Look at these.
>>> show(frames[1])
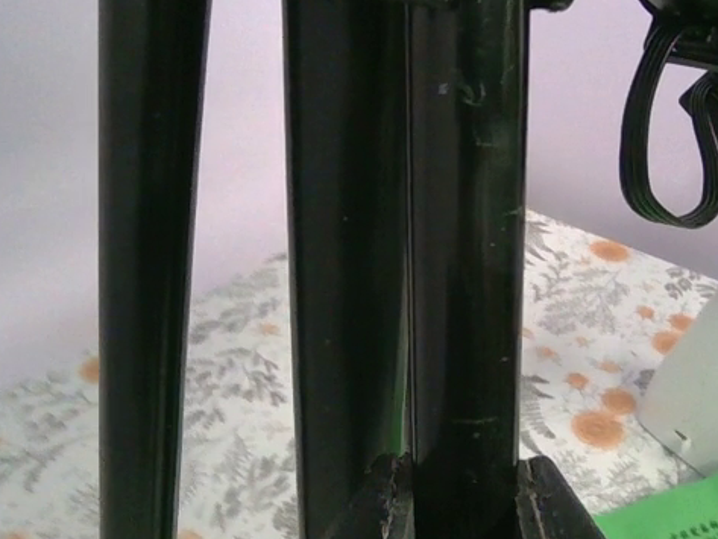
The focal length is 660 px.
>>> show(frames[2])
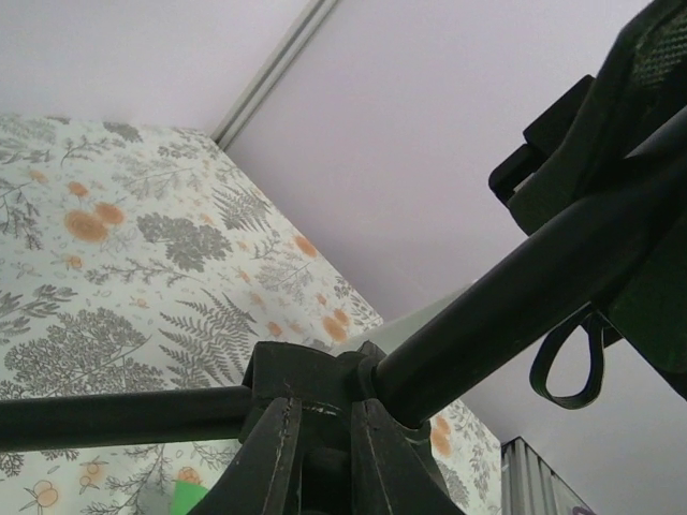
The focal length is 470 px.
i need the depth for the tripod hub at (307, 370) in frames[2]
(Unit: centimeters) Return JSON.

{"result_cm": 11.4}

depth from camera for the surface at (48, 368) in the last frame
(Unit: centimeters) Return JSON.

{"result_cm": 30.3}

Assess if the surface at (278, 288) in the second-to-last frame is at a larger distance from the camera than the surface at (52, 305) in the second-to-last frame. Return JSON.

{"result": true}

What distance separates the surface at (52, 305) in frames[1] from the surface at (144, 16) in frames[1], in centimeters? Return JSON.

{"result_cm": 53.0}

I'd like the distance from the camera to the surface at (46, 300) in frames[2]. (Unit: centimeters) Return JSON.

{"result_cm": 33.8}

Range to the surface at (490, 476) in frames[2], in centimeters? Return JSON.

{"result_cm": 62.9}

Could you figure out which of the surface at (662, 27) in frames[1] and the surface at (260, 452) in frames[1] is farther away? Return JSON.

{"result": "surface at (260, 452) in frames[1]"}

